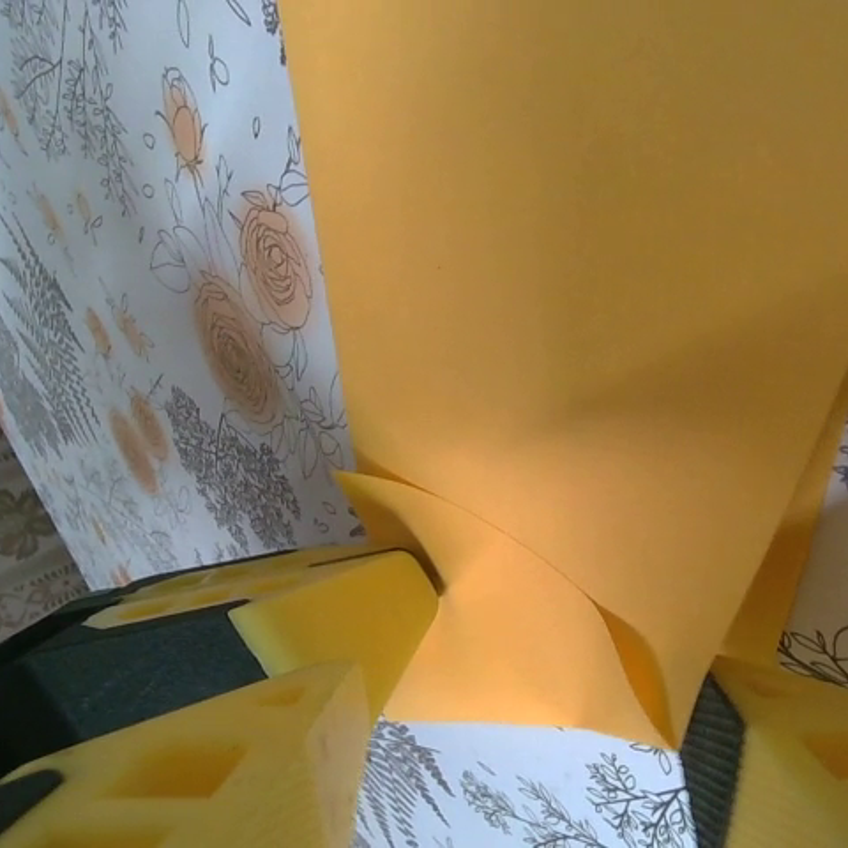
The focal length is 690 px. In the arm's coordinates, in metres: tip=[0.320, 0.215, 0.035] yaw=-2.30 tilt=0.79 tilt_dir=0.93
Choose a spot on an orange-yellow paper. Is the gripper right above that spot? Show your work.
Orange-yellow paper: pixel (612, 219)
Where the gripper would land: (622, 605)
Error right in the picture ~ -0.006 m
Error up in the picture ~ 0.058 m
Picture right, in the arm's axes = (cos(yaw), sin(yaw)) = (cos(-2.30), sin(-2.30)) = (-0.666, -0.746)
Picture up, in the arm's axes = (-sin(yaw), cos(yaw)) = (0.746, -0.666)
Move = error right * picture right + error up * picture up = -0.006 * (-0.666, -0.746) + 0.058 * (0.746, -0.666) = (0.047, -0.034) m
New position = tip + move = (0.320, 0.215) + (0.047, -0.034) = (0.367, 0.181) m
Length of the move = sqrt(0.047**2 + (-0.034)**2) = 0.058 m
Lined up (within 0.02 m)? 0.058 >= 0.02, so no
